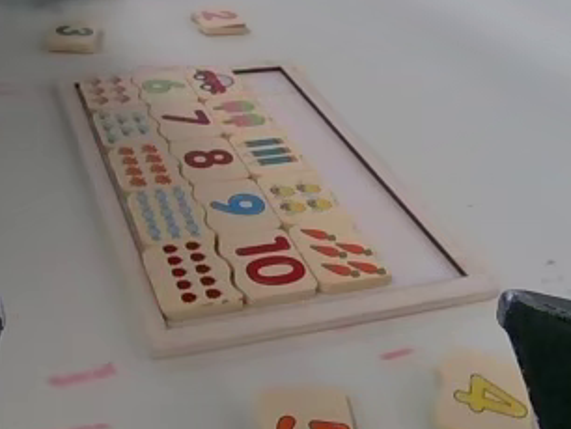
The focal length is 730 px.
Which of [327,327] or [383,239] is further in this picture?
[383,239]

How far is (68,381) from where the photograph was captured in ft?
0.693

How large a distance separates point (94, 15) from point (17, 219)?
22.1 cm

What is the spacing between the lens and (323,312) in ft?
0.819

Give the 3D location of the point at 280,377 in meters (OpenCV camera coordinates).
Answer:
(-0.002, 0.051, 0.225)

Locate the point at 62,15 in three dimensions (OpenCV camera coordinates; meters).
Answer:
(-0.140, -0.124, 0.450)

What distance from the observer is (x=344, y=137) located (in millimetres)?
355

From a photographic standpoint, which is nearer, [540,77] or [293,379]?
[293,379]

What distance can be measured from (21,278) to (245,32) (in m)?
0.253

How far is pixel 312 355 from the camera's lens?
23.4 centimetres

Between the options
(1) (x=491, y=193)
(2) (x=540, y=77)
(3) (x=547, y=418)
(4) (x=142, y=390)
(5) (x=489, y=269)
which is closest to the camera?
(3) (x=547, y=418)

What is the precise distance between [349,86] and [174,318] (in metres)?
0.205

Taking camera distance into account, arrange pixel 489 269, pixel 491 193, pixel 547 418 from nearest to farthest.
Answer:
1. pixel 547 418
2. pixel 489 269
3. pixel 491 193

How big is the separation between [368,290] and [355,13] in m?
0.278

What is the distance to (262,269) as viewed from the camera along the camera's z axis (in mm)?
261

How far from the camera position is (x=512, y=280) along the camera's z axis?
27.9cm

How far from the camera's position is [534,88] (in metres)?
0.423

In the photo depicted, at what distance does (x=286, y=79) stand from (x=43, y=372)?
23.6 centimetres

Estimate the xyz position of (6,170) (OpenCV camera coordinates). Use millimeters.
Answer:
(-119, -19, 301)

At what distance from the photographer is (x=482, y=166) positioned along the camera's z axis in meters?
0.346

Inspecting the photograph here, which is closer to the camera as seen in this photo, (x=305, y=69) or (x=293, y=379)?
(x=293, y=379)

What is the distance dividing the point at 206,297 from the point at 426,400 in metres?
0.077

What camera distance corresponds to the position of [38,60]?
0.394 meters
